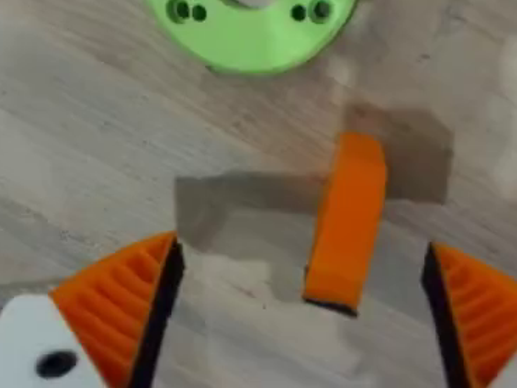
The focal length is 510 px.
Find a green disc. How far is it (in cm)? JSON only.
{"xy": [247, 40], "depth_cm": 21.2}
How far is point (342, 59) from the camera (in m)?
0.230
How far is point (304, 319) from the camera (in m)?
0.282
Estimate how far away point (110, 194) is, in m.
0.266
